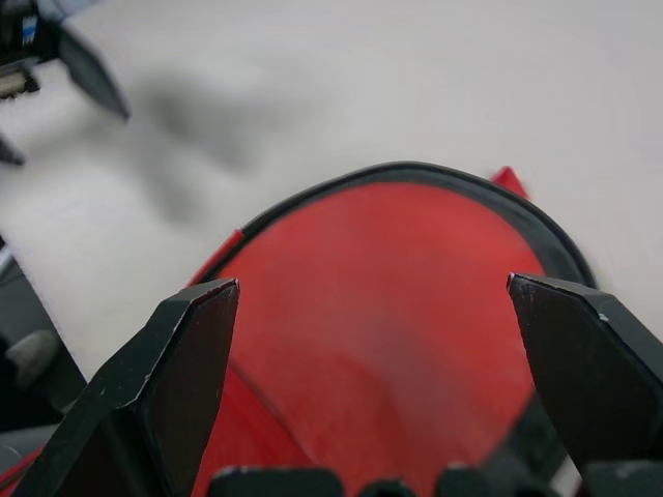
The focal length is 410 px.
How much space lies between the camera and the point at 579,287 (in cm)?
8.2

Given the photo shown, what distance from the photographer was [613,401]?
0.218 ft

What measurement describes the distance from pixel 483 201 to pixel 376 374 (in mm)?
105

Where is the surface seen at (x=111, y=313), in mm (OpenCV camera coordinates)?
(-125, 38, 236)

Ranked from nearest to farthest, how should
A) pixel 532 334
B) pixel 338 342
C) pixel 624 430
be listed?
pixel 624 430
pixel 532 334
pixel 338 342

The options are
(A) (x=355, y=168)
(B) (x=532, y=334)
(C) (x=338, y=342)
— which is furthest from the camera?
(A) (x=355, y=168)

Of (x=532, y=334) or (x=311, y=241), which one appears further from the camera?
(x=311, y=241)

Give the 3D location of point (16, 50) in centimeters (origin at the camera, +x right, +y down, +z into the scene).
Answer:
(-18.1, -11.5, 23.5)

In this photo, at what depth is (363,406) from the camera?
0.169 metres

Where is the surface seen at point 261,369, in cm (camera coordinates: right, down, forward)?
(-3.0, 5.6, 18.9)

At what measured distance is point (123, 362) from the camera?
0.064m

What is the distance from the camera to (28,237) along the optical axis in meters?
0.292

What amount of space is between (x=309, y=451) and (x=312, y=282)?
0.080 m

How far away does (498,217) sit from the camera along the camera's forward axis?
20.3 centimetres

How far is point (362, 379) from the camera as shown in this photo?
17.5 cm

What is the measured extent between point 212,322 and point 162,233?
20.3cm

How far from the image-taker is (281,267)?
0.721 feet

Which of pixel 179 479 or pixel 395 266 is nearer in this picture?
pixel 179 479

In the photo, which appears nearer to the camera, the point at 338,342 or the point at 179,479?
the point at 179,479

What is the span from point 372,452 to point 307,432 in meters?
0.028

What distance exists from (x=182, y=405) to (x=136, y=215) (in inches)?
9.68

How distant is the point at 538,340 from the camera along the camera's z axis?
0.292 ft

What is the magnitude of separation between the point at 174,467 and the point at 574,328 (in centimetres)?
7.4
